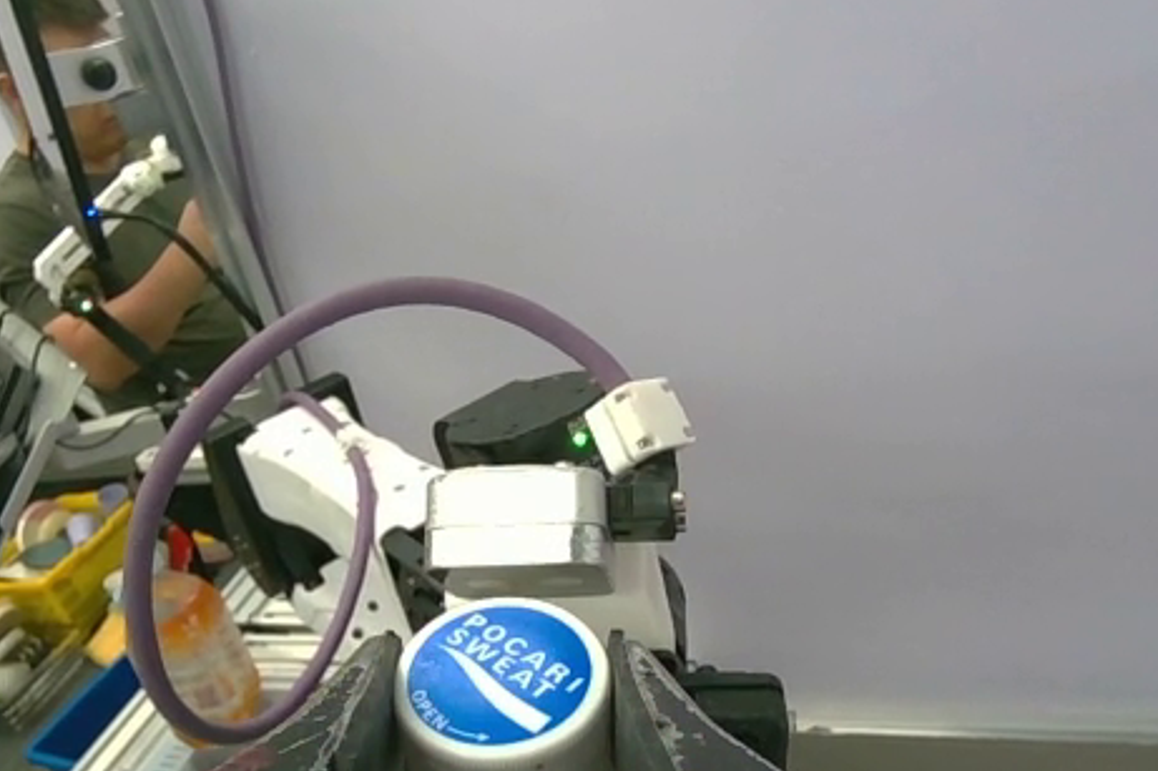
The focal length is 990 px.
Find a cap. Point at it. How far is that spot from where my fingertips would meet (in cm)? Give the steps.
Where the fingertips would meet: at (510, 659), depth ~ 14.9 cm
Cap: at (503, 679), depth ~ 12.7 cm
Forward = object depth - fingertip depth = 12.7 - 14.9 = -2.2 cm
Right of the fingertips ~ 0.0 cm
Down from the fingertips ~ 0.0 cm
Straight-line distance = sqrt(forward**2 + right**2 + down**2) = sqrt((-2.2)**2 + 0.0**2 + 0.0**2) = 2.2 cm
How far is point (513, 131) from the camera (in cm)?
67.5
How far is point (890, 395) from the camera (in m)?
0.702
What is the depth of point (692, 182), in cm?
65.9
